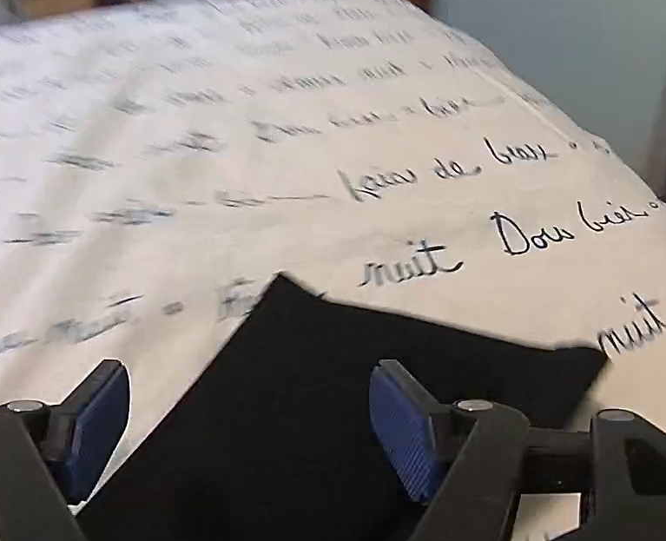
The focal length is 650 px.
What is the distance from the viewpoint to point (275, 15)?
0.517 metres

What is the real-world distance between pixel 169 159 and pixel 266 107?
77 mm

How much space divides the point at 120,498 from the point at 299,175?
19.8 cm

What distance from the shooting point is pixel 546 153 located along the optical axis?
13.29 inches

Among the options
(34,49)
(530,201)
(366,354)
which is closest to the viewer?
(366,354)

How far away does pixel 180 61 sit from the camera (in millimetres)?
440

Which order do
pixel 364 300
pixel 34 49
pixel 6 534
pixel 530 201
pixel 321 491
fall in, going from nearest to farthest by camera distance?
pixel 6 534 → pixel 321 491 → pixel 364 300 → pixel 530 201 → pixel 34 49

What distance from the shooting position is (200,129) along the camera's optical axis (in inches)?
14.14

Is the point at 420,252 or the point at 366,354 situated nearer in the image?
the point at 366,354

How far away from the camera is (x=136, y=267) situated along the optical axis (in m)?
0.264

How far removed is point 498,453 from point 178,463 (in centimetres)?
11.2

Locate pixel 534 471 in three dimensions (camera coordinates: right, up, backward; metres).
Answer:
(0.028, -0.028, -0.084)

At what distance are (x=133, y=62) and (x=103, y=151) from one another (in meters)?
0.133

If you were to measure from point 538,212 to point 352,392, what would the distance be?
0.156 meters

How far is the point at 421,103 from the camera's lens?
0.385 meters

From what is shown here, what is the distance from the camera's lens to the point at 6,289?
0.824 feet

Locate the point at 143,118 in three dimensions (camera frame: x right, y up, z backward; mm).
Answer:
(-113, 92, -373)

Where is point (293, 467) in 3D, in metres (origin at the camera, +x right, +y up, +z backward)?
(-0.010, -0.053, -0.169)

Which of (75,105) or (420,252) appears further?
(75,105)

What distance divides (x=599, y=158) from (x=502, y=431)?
0.287 meters

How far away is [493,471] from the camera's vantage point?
7.6 centimetres

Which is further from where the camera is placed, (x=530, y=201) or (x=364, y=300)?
(x=530, y=201)

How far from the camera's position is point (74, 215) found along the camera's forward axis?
293 millimetres
